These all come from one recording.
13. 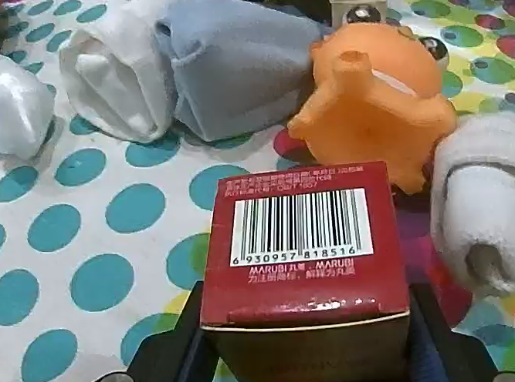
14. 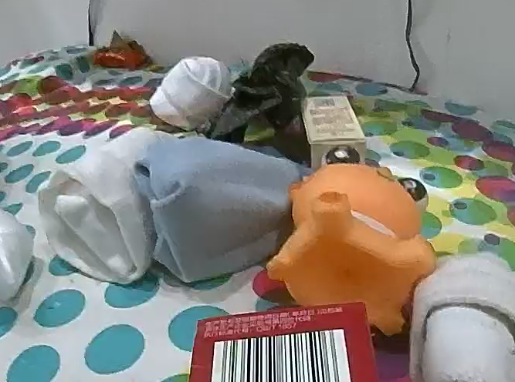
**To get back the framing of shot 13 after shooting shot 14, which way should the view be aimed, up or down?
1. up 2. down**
2

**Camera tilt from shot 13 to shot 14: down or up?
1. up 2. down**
1

